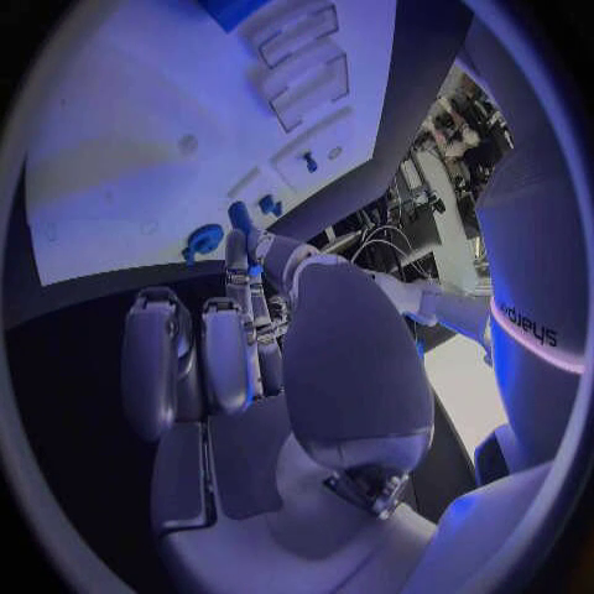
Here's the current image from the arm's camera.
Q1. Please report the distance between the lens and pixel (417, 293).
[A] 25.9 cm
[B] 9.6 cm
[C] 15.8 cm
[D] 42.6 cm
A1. [D] 42.6 cm

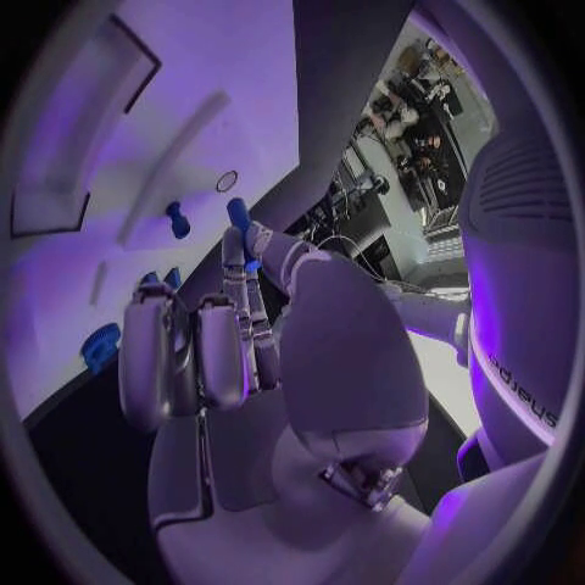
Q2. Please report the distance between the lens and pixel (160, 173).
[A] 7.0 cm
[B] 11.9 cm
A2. [A] 7.0 cm

